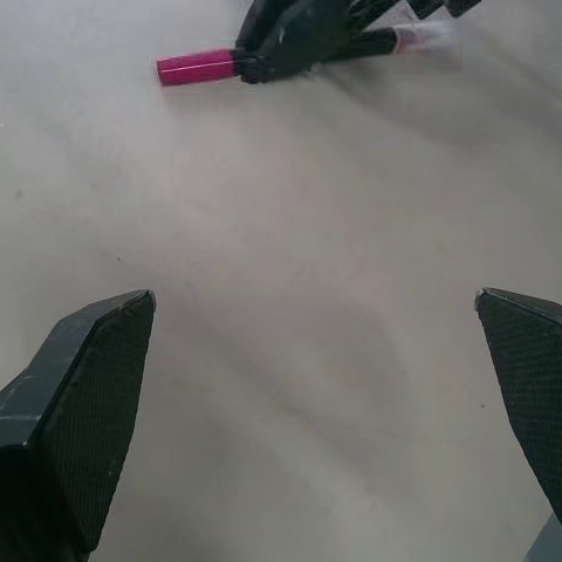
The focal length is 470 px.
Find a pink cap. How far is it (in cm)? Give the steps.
Position in the image: (197, 68)
Edges: (156, 74), (235, 61)
Size in pixels = √((235 − 156)² + (74 − 61)²) = 80 px
Actual size ≈ 3.2 cm
Depth = focal length × actual size ÷ size in pixels = 470 × 3.2 ÷ 80 = 18.8 cm
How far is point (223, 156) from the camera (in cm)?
17.1
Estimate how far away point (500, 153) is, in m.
0.20
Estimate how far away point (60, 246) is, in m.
0.14
